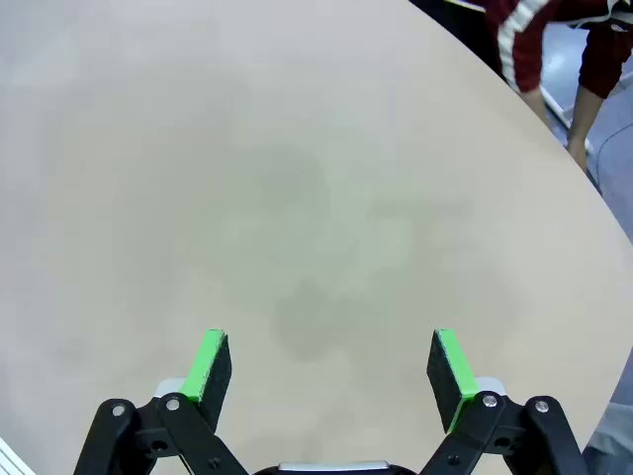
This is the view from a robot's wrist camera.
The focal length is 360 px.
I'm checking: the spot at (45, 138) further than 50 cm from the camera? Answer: no
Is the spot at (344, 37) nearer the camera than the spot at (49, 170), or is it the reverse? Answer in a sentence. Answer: Checking the spot at (344, 37) against the spot at (49, 170), the one with less depth is the spot at (49, 170).
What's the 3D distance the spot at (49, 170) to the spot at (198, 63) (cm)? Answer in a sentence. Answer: The straight-line distance between the spot at (49, 170) and the spot at (198, 63) is 15.7 cm.
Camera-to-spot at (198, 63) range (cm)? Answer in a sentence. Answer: The distance from the camera to the spot at (198, 63) is 26.8 cm.
